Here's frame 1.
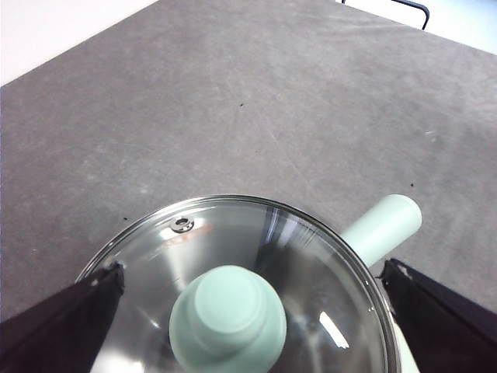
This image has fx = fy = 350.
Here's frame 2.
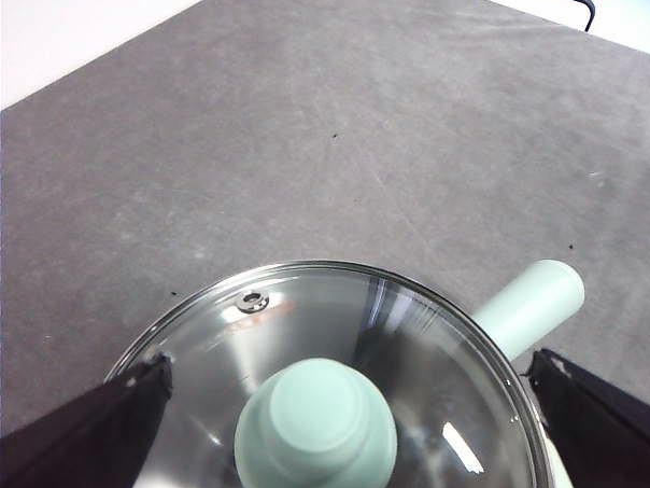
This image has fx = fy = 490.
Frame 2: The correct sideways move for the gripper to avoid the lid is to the left.
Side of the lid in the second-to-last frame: right.
